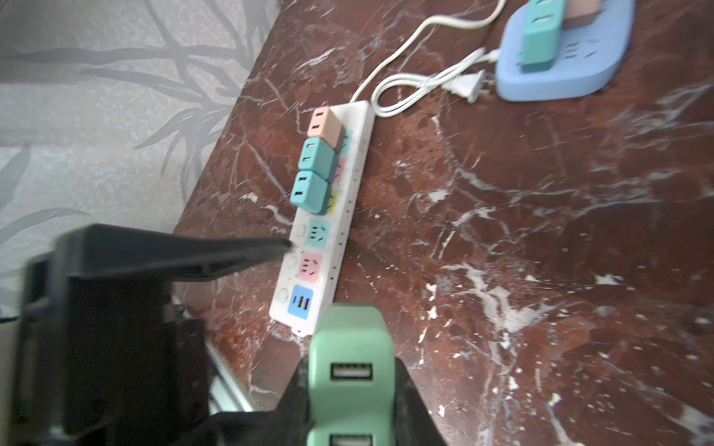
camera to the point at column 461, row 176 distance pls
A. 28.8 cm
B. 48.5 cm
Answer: A
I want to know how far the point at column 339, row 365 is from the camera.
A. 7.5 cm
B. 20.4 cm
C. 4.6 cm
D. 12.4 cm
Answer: A
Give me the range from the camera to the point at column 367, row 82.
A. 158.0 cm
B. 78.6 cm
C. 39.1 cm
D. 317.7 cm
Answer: C
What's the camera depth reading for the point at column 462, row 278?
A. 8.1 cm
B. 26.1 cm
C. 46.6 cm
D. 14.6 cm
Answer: B
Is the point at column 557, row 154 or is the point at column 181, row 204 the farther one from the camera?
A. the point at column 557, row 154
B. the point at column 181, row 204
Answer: B
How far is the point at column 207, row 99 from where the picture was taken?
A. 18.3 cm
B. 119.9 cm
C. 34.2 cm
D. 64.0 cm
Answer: D
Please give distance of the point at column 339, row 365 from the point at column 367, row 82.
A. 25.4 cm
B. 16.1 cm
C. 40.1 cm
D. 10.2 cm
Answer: C
